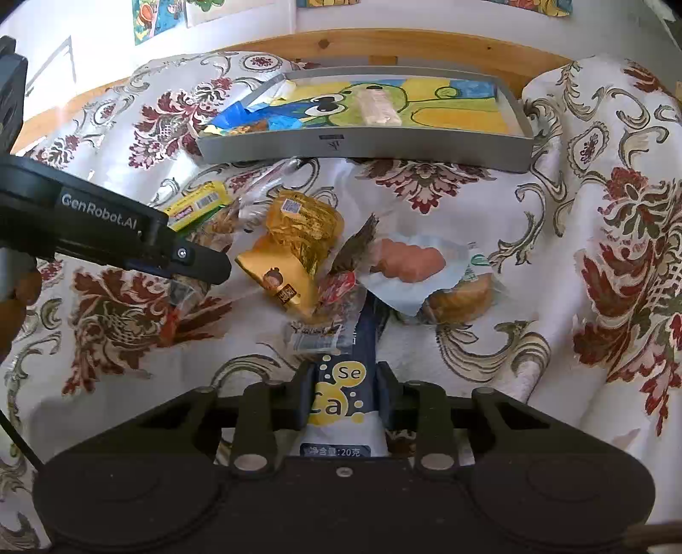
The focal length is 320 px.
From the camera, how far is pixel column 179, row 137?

Close to 33.6 centimeters.

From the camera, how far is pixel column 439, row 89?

Close to 37.3 centimeters.

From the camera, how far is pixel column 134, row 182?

Close to 30.9 centimeters.

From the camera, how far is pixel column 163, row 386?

Close to 14.2 centimeters.

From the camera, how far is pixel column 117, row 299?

Close to 20.9 centimeters.

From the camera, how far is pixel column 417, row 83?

Close to 38.7 centimeters.

